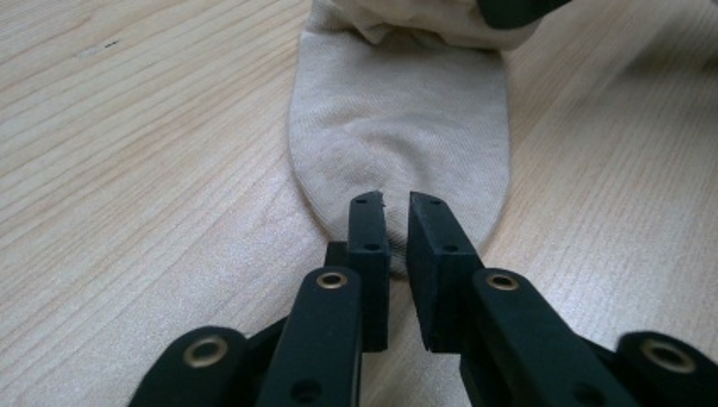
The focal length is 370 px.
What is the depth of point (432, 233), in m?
0.079
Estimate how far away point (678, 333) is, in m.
0.109
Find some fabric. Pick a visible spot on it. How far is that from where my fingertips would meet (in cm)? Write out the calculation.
Where the fingertips would meet: at (390, 228), depth ≈ 11.4 cm
Fabric: at (400, 117), depth ≈ 12.6 cm
Forward = object depth - fingertip depth = 12.6 - 11.4 = 1.2 cm
Right of the fingertips ≈ 0.5 cm
Down from the fingertips ≈ -3.7 cm
Straight-line distance = √(forward² + right² + down²) = √(1.2² + 0.5² + (-3.7)²) = 3.9 cm
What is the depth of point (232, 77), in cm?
14.7
